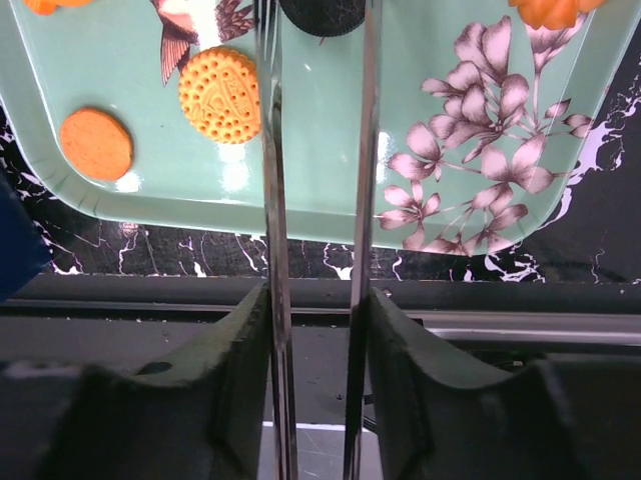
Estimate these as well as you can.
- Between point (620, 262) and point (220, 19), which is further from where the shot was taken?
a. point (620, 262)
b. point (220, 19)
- a. point (620, 262)
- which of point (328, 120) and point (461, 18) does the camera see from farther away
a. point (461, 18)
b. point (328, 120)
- b. point (328, 120)
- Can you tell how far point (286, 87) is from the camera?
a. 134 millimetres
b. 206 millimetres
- b. 206 millimetres
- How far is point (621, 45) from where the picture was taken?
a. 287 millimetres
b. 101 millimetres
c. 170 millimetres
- c. 170 millimetres
